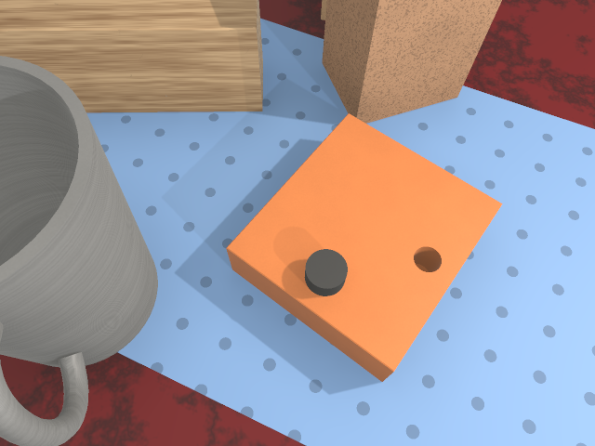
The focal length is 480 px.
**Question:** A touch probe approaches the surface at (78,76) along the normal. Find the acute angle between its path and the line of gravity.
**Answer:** approximately 90 deg

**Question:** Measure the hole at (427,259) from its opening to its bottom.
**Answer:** approximately 2.4 centimetres

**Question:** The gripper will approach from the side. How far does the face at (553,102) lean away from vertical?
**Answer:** approximately 90 deg

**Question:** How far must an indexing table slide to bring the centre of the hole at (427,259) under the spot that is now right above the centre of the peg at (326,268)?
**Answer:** approximately 5.3 centimetres

